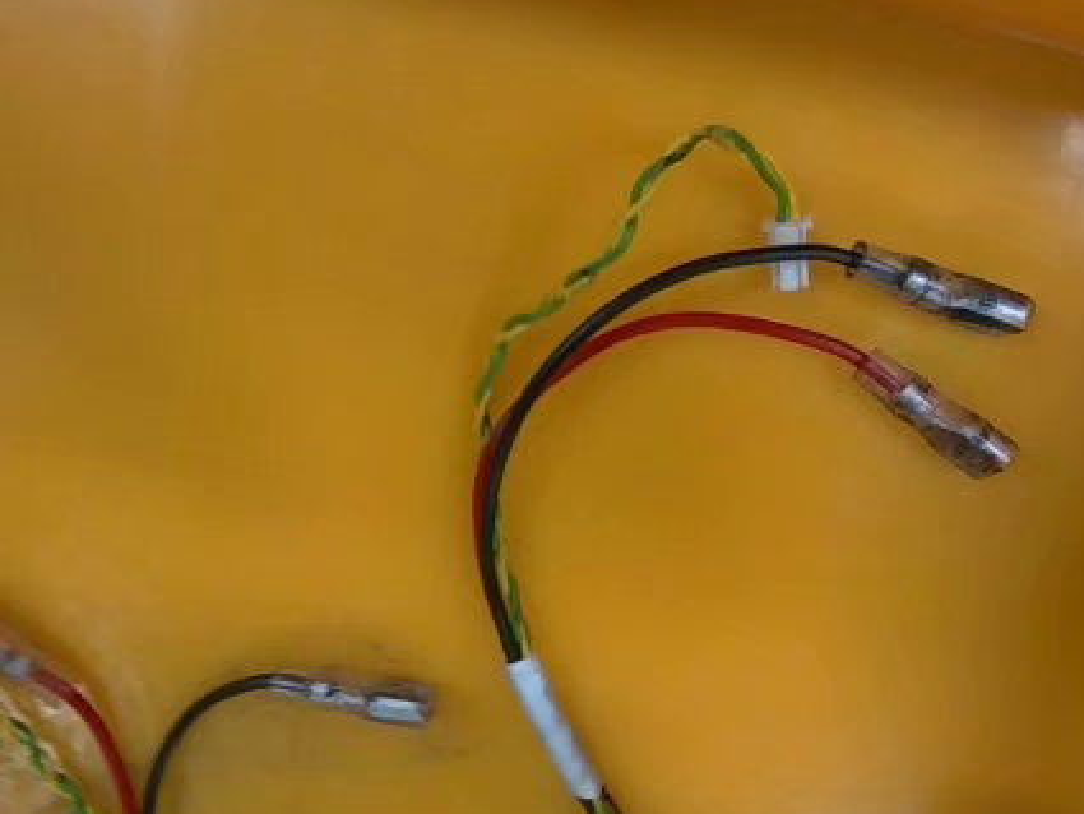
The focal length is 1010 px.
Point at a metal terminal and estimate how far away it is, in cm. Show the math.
Position in the image: (957, 297)
Endpoints: (853, 262), (1028, 320)
Size in the image = √((1028 - 853)² + (320 - 262)²) = 184 px
True size ≈ 2.2 cm
Depth = focal length · true size / size in the image = 1010 · 2.2 / 184 = 12.1 cm
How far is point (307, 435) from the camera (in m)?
0.130
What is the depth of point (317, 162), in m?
0.121
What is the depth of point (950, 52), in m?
0.118
